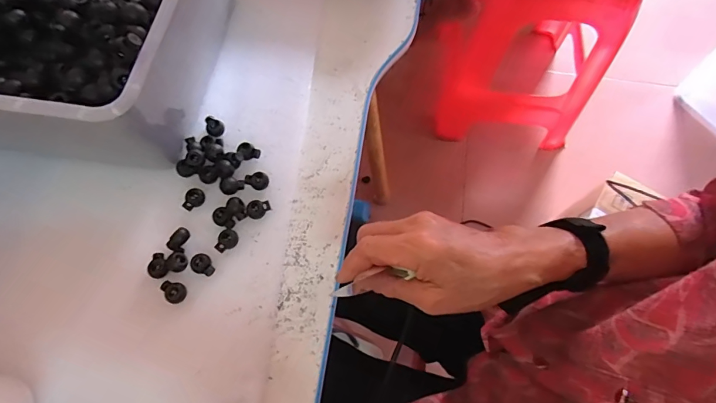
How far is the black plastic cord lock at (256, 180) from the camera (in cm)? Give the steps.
Edge pixels: (244, 181), (269, 181)
True size ≈ 2.4 cm
Size in the image = 269 - 244 = 25 px
Focal length ≈ 430 px
Distance from the camera = focal length × true size / size in the image = 430 × 2.4 / 25 = 41.3 cm
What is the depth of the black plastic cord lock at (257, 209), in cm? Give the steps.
Edge pixels: (246, 209), (270, 209)
True size ≈ 2.3 cm
Size in the image = 270 - 246 = 24 px
Distance from the camera = focal length × true size / size in the image = 430 × 2.3 / 24 = 41.2 cm
